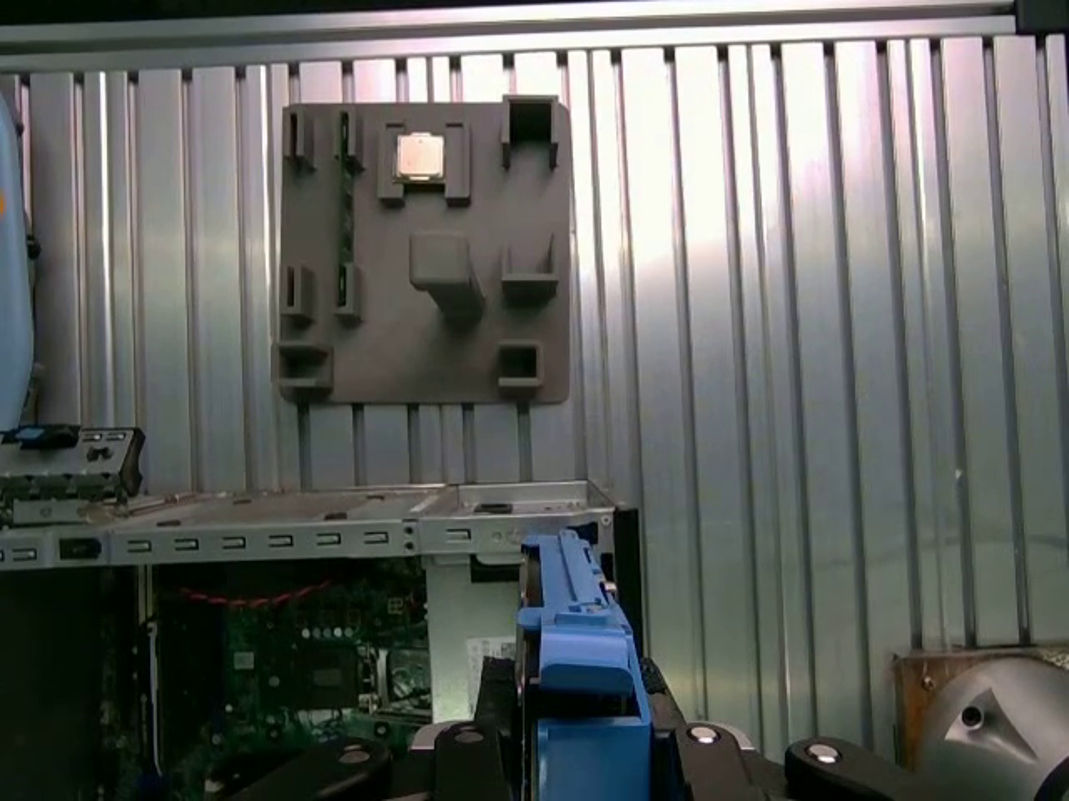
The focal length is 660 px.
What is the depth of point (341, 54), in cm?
48.2
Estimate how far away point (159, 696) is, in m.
0.386
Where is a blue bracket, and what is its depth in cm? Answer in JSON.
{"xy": [592, 758], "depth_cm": 12.0}
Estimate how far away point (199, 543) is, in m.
0.302
